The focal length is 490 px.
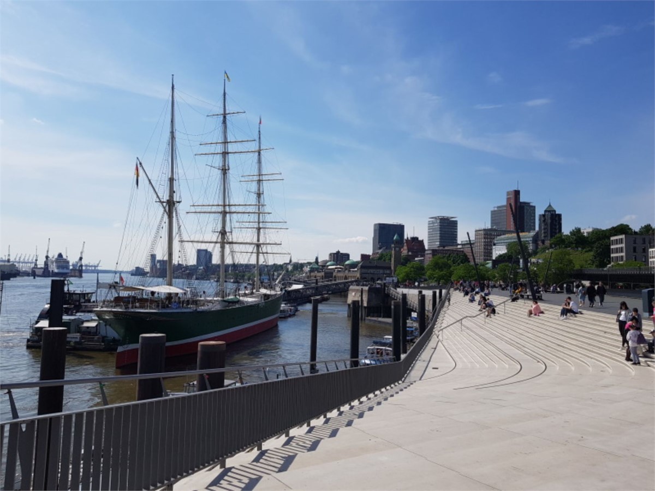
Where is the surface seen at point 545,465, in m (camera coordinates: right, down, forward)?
(2.76, 2.79, 6.18)

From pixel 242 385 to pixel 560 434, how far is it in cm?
511

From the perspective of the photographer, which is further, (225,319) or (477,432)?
(225,319)

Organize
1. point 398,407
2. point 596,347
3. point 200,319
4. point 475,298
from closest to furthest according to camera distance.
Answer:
point 398,407
point 596,347
point 200,319
point 475,298

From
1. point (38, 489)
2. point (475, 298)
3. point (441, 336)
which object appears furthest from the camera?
point (475, 298)

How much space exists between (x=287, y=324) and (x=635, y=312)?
190 ft

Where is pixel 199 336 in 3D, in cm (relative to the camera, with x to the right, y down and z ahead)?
(-1103, 783, 4212)

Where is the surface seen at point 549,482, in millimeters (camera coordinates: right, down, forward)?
(2546, 2721, 5609)

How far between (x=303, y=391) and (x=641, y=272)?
6238 cm

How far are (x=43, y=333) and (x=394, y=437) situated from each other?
644cm

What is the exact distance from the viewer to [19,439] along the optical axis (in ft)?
12.7

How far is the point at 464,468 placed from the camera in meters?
5.97

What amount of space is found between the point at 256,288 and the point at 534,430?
6956 cm

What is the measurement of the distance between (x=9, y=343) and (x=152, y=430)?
43.1 metres

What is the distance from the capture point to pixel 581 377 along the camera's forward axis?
14344mm

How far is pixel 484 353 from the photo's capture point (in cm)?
2316

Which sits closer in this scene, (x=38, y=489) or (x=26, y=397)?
(x=38, y=489)

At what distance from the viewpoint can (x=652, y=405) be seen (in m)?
9.91

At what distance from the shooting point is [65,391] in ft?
82.4

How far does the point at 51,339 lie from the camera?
8688 millimetres

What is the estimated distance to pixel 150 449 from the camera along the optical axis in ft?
16.4

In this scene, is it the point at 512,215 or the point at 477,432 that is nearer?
the point at 477,432

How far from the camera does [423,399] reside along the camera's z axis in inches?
472
